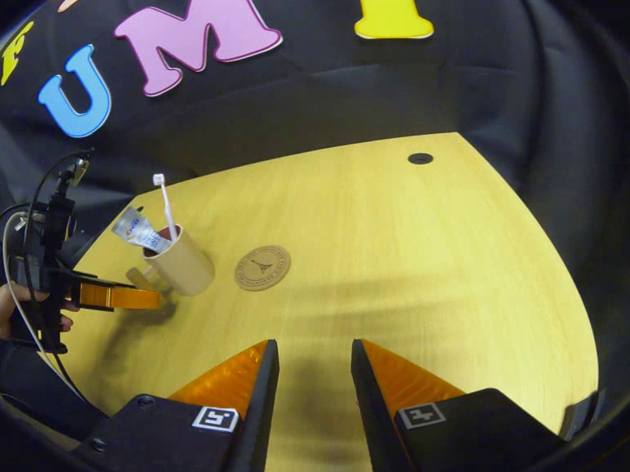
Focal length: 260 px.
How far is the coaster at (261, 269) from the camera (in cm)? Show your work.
Actual span ≈ 9.2 cm
Edges: (235, 281), (289, 254)
Span in pixels = √((289 - 235)² + (281 - 254)²) = 60 px
Distance from the camera = focal length · actual span / span in pixels = 260 · 9.2 / 60 = 39.9 cm
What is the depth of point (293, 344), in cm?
26.4
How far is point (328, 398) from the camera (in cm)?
20.2
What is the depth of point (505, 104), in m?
0.423
